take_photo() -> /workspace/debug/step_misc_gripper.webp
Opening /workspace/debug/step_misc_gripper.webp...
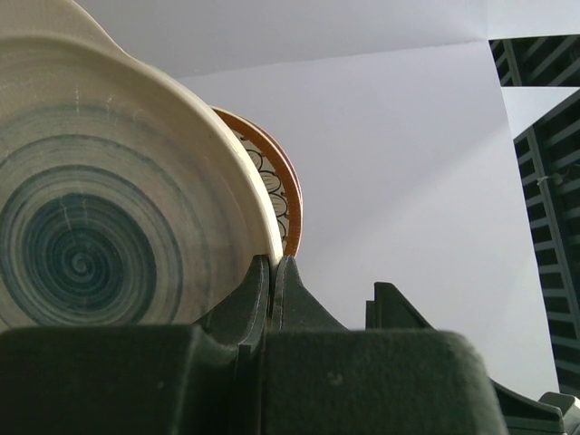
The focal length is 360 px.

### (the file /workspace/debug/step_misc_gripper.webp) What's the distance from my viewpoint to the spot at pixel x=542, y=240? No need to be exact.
2.4 m

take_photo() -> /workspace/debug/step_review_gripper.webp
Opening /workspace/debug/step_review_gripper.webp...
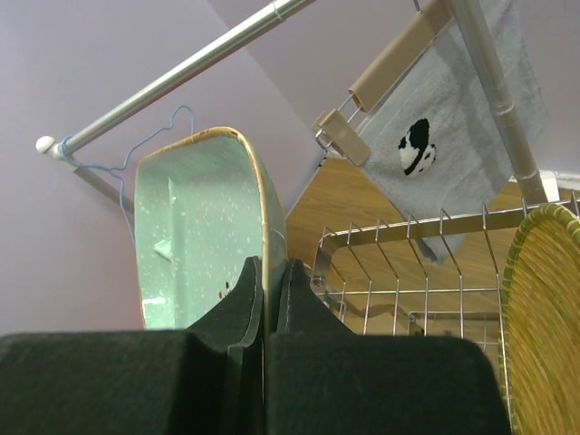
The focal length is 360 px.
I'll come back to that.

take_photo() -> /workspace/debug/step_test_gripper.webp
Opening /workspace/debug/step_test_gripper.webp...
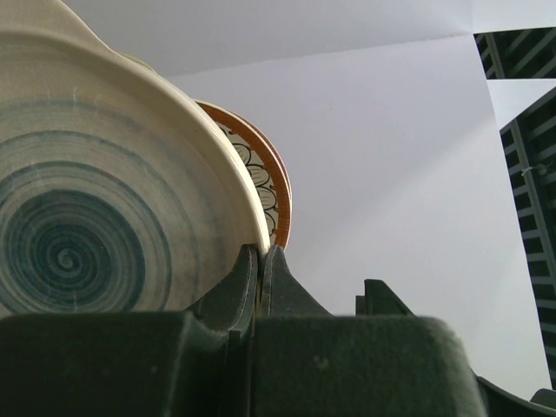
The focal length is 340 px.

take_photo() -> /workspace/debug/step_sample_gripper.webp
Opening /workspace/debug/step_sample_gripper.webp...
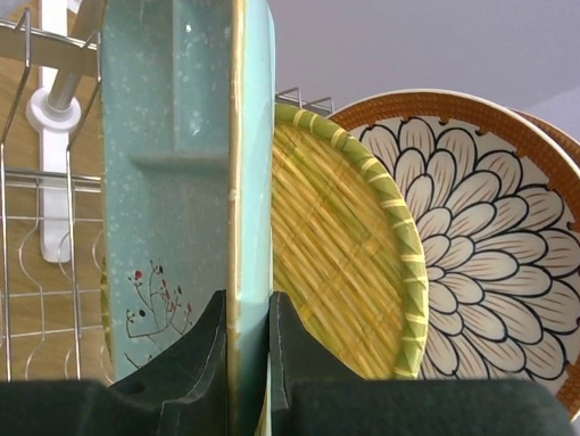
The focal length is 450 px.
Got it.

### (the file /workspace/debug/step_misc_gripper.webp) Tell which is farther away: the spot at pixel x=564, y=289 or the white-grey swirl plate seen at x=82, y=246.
the spot at pixel x=564, y=289

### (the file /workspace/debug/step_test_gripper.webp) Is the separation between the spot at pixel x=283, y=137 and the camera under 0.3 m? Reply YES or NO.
NO

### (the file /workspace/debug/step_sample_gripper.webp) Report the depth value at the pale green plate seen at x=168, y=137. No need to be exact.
0.2 m

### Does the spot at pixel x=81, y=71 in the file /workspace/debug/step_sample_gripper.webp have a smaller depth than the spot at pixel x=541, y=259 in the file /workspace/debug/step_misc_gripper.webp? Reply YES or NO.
YES

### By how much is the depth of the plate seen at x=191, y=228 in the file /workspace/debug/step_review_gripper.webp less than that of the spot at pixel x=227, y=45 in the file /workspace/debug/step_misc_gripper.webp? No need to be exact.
0.4 m

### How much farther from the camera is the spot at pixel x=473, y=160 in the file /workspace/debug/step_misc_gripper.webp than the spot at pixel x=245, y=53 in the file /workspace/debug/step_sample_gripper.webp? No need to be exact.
0.6 m

